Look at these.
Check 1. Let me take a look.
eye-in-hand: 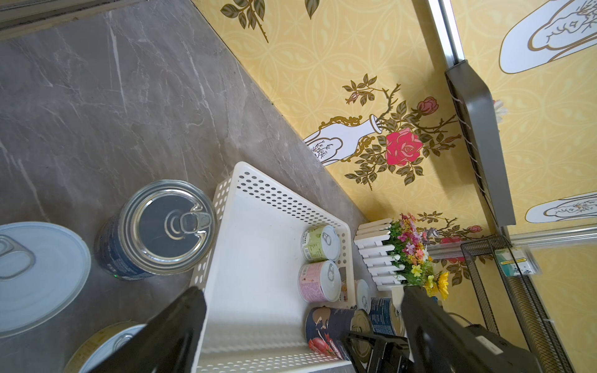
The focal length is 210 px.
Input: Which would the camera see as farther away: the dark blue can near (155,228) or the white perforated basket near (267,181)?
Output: white perforated basket
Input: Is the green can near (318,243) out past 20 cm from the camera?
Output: Yes
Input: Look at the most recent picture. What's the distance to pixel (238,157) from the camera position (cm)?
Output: 43.0
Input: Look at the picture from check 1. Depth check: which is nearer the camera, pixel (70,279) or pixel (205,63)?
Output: pixel (70,279)
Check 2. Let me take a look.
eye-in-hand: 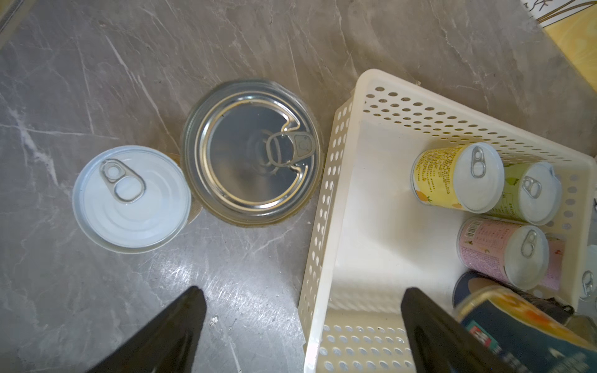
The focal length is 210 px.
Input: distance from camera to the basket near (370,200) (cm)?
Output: 27.2
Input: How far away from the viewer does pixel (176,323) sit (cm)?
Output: 7.9
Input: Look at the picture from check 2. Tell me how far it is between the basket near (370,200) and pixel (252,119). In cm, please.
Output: 19.8
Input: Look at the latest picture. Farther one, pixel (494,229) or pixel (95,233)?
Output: pixel (494,229)
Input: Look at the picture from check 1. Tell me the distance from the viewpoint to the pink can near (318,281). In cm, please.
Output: 42.6
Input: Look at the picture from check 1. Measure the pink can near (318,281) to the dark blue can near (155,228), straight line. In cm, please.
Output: 32.7
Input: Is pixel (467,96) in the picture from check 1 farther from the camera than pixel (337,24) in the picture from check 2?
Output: Yes
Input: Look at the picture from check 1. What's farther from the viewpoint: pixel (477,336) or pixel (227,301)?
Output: pixel (227,301)
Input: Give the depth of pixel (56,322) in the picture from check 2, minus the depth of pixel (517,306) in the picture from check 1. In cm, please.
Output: -42.8
